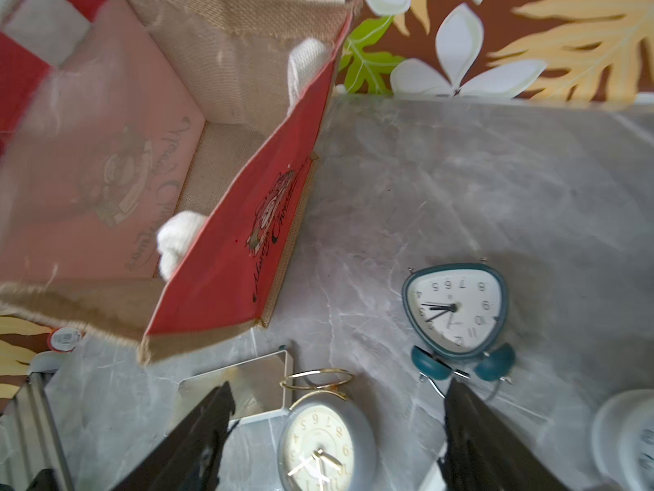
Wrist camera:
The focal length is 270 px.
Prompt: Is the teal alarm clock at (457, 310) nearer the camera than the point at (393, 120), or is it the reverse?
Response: teal alarm clock at (457, 310)

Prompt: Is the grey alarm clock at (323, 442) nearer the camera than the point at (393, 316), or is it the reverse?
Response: grey alarm clock at (323, 442)

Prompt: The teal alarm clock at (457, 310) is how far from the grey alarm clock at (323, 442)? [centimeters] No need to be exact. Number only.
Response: 16

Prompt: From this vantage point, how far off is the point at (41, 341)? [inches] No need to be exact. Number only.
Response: 21

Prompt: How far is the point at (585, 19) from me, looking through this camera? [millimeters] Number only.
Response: 295

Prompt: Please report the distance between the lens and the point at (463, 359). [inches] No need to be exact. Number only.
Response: 9

